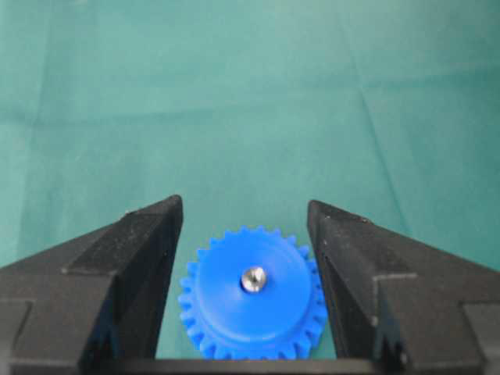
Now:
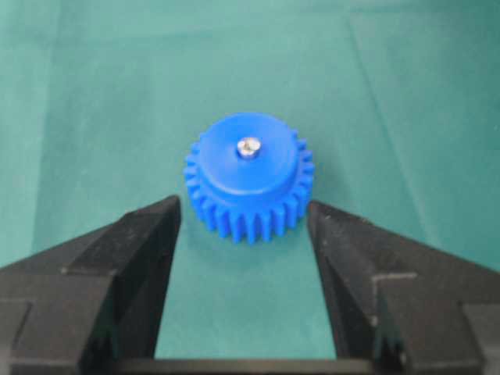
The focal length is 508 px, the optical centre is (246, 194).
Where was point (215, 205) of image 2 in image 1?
[214, 345]
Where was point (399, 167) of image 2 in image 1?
hidden
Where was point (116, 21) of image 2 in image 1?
[103, 95]
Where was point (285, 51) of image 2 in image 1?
[292, 134]
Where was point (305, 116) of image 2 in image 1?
hidden
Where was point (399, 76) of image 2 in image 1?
[421, 165]
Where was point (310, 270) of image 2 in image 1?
out of view
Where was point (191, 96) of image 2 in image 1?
[186, 189]
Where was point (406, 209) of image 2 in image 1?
hidden
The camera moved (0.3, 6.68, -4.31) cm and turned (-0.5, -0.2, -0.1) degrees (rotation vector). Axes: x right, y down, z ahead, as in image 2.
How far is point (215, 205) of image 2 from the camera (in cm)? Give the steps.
Match in image 1: (214, 345)
Lens distortion: small
With the camera's turn undone = (214, 345) rotated by (0.5, 0.2, 0.1) degrees = (216, 340)
Disparity in y = 340 - 205 = 135 px
Pixels from centre = 340 - 194 = 146 px
Depth = (focal length * move down - pixels from centre * move ahead) / disparity = (508 * 6.68 - 146 * (-4.31)) / 135 = (3393.44 - (-629.26)) / 135 = 4022.7 / 135 = 29.8 cm
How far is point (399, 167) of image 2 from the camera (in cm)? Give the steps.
Match in image 1: hidden, so can't triangulate
Depth ~ 33.9 cm
